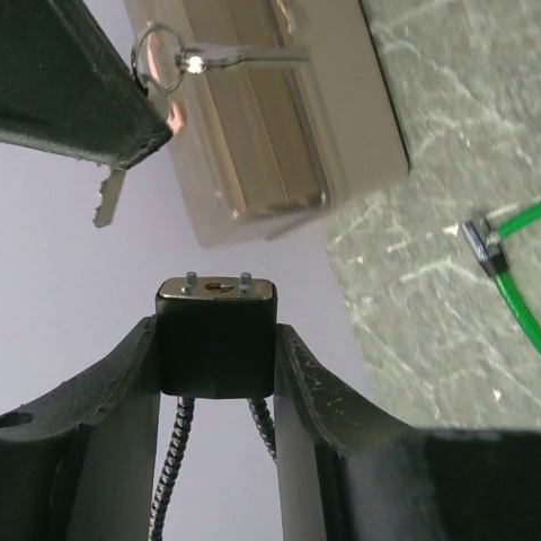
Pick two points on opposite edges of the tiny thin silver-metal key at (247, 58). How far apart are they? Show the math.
True size ≈ 13.8 cm
Endpoints: (175, 58), (308, 58)
Size in the image = 308 - 175 = 133 px
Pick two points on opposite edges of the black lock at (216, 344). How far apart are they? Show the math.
True size ≈ 3.4 cm
Endpoints: (216, 277), (216, 398)
Size in the image = 398 - 277 = 121 px
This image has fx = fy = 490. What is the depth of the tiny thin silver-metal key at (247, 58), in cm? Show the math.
Distance from the camera = focal length × true size / size in the image = 490 × 13.8 / 133 = 50.8 cm
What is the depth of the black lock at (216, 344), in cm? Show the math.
Distance from the camera = focal length × true size / size in the image = 490 × 3.4 / 121 = 13.8 cm
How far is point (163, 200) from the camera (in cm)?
71.6
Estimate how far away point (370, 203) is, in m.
0.624
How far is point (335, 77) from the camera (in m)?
0.496
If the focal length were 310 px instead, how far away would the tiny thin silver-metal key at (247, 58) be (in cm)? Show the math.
Distance from the camera = focal length × true size / size in the image = 310 × 13.8 / 133 = 32.2 cm
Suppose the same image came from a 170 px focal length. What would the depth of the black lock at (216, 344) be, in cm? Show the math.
Distance from the camera = focal length × true size / size in the image = 170 × 3.4 / 121 = 4.8 cm
